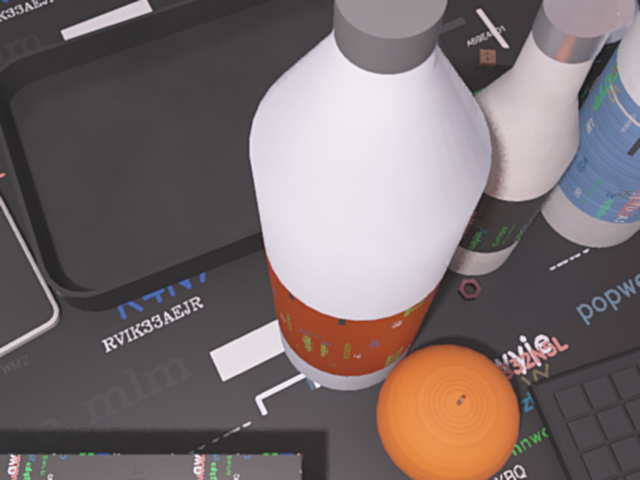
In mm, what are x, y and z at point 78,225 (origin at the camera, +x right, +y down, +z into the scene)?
(-166, -10, 505)

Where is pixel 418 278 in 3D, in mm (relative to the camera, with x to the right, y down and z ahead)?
(38, 15, 287)

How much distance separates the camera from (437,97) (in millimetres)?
222

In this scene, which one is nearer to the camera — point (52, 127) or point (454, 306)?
point (454, 306)

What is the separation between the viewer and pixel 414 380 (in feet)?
1.31

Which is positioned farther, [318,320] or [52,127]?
[52,127]

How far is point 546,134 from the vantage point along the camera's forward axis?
34.7 centimetres

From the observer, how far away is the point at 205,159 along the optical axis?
1.724ft

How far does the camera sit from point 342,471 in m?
0.45

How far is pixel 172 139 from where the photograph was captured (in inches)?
20.93

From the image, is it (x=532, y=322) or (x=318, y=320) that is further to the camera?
(x=532, y=322)

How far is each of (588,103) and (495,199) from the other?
0.294 ft

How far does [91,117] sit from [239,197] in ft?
0.42

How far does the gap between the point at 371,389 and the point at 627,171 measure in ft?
0.66

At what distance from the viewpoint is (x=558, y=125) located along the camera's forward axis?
345 mm

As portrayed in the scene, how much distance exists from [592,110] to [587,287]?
0.437 feet

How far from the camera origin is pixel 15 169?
1.623 ft

